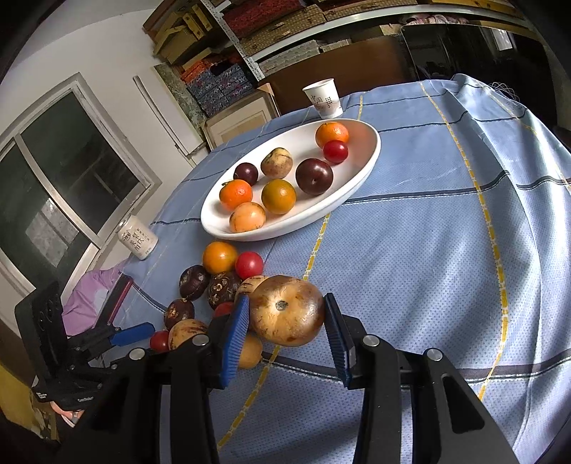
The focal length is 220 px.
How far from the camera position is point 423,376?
0.06m

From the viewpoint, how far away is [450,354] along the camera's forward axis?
0.09 m

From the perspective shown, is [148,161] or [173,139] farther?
[173,139]

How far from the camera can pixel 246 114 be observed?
4.181 ft

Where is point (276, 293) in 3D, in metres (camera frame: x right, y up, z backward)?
(-0.006, -0.028, -0.122)

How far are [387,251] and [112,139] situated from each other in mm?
1683

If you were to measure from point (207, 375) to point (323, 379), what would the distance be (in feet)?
0.29

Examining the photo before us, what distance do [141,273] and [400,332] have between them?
442 mm

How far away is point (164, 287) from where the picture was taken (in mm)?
290

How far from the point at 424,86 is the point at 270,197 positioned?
489mm

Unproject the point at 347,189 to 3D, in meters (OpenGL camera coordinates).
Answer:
(0.051, 0.046, -0.179)

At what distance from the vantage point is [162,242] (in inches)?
16.04

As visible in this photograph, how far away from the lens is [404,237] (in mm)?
163

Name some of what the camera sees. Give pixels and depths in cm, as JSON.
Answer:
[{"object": "round brown fruit", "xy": [287, 311], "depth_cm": 11.6}]

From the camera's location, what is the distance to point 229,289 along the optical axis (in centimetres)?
19.2

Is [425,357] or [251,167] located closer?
[425,357]

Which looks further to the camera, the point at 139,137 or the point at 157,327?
the point at 139,137

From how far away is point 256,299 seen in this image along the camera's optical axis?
0.12 m
